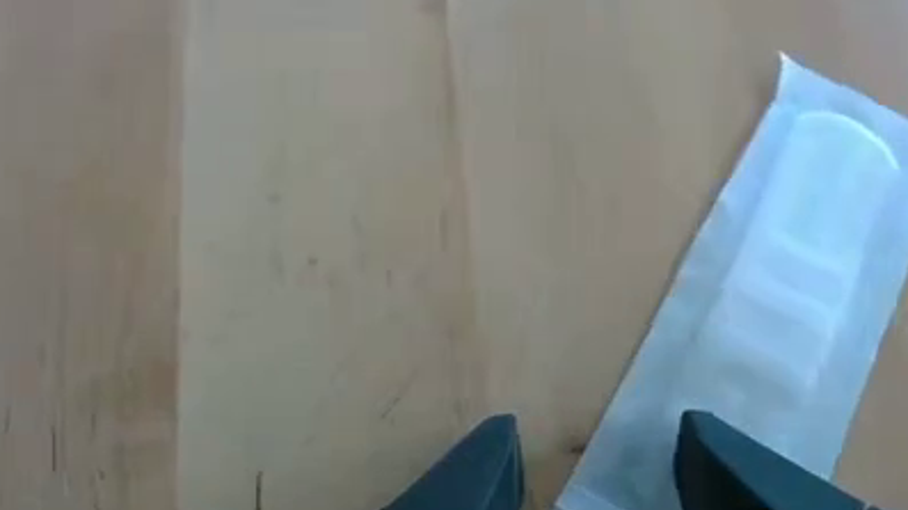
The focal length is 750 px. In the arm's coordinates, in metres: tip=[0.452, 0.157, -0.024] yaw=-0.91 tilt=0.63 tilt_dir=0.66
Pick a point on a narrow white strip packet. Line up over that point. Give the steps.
Narrow white strip packet: pixel (760, 346)
Spot straight below the gripper: (616, 455)
Error right in the picture ≈ 0.017 m
Error up in the picture ≈ 0.012 m
Picture right, in the arm's axes = (cos(yaw), sin(yaw)) = (cos(-0.91), sin(-0.91)) = (0.614, -0.790)
Picture up, in the arm's axes = (-sin(yaw), cos(yaw)) = (0.790, 0.614)
Move = error right × picture right + error up × picture up = 0.017 × (0.614, -0.790) + 0.012 × (0.790, 0.614) = (0.020, -0.006) m
New position = tip + move = (0.452, 0.157) + (0.020, -0.006) = (0.472, 0.151) m
Length of the move = √(0.020² + (-0.006)²) = 0.021 m
Lined up before moving (within 0.02 m)? 0.021 ≥ 0.02, so no
